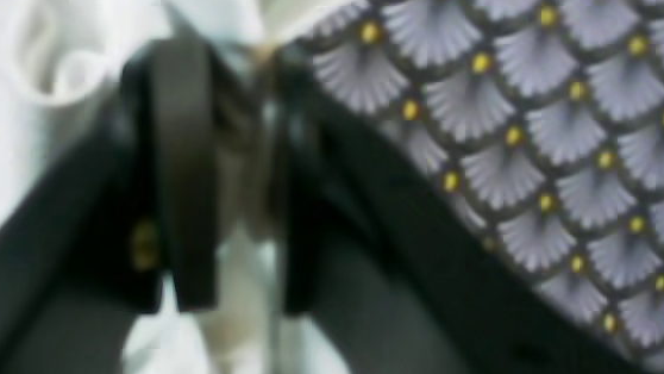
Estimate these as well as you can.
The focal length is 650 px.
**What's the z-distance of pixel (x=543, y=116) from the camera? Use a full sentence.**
The range from the camera to pixel (x=543, y=116) is 22.7 centimeters.

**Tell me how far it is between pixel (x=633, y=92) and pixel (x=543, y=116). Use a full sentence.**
Measured in 3D, the distance from pixel (x=633, y=92) to pixel (x=543, y=116) is 3.4 centimeters.

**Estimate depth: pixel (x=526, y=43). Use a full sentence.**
The camera is separated from pixel (x=526, y=43) by 21.6 centimeters.

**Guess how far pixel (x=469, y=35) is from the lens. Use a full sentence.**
The camera is separated from pixel (x=469, y=35) by 20.8 centimeters.

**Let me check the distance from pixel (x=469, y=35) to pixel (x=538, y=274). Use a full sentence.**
Pixel (x=469, y=35) and pixel (x=538, y=274) are 9.2 centimeters apart.

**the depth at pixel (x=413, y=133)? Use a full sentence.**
Seen from the camera, pixel (x=413, y=133) lies at a depth of 21.2 centimeters.

